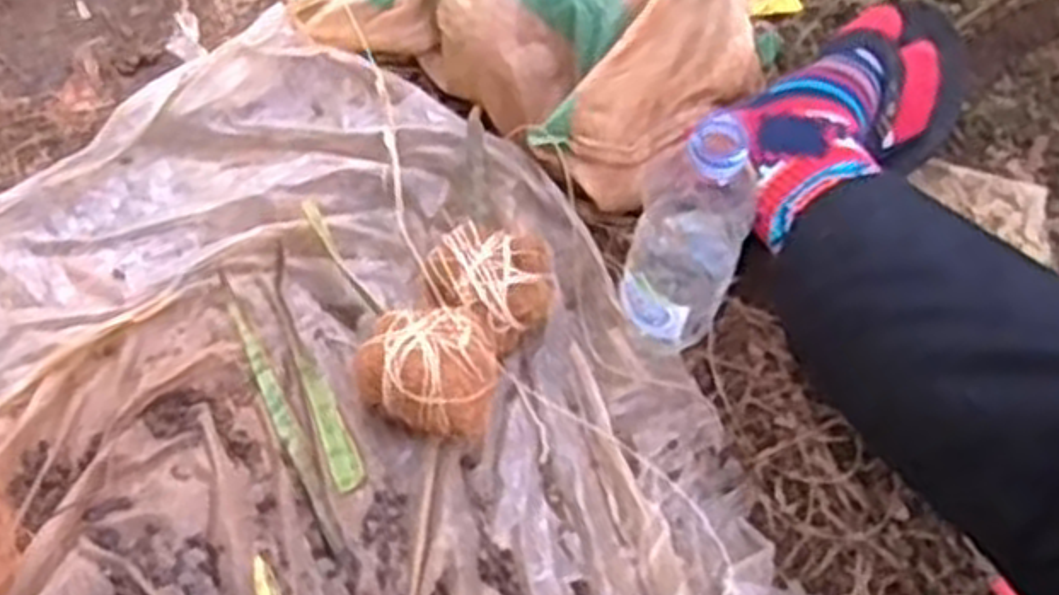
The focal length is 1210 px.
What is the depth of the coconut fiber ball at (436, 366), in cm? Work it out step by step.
Edge pixels: (353, 370), (502, 370)
Real size ≈ 10.1 cm
Size in the image = 502 - 353 = 149 px
Depth = focal length · real size / size in the image = 1210 · 10.1 / 149 = 82.0 cm
